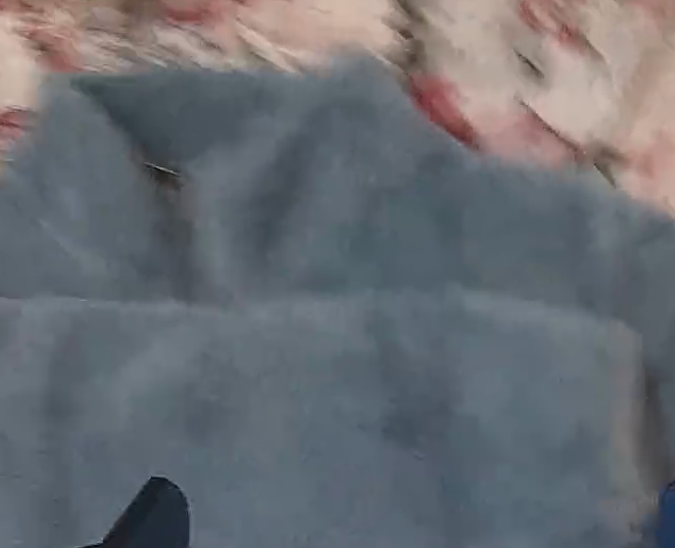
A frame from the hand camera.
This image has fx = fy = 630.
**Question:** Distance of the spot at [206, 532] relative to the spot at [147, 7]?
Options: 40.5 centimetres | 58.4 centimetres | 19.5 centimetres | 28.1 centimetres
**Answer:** 28.1 centimetres

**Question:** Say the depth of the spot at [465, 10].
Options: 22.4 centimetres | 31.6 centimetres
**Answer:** 31.6 centimetres

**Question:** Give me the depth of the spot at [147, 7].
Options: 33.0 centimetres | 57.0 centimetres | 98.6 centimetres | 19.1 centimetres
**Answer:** 33.0 centimetres

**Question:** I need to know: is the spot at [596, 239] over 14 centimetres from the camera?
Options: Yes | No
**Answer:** Yes

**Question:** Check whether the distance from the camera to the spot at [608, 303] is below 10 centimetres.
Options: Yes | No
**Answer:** No

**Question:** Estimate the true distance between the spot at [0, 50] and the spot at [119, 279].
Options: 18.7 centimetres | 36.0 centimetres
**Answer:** 18.7 centimetres

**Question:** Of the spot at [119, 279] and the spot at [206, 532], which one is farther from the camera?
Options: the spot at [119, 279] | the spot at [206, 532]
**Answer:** the spot at [119, 279]

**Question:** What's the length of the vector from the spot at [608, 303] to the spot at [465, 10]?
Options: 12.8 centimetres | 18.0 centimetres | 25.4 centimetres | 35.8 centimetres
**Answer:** 18.0 centimetres

